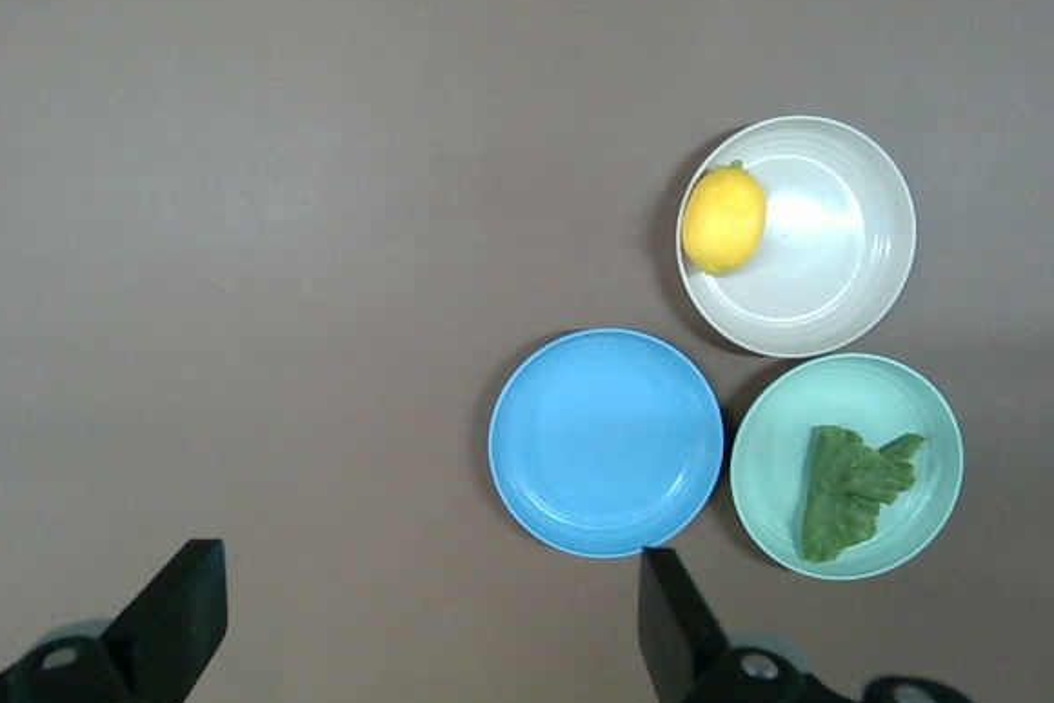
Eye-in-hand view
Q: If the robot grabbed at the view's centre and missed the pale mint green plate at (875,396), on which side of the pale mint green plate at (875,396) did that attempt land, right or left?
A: left
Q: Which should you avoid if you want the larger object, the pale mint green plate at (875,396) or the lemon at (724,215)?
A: the lemon
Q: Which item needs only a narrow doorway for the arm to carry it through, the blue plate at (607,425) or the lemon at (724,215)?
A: the lemon
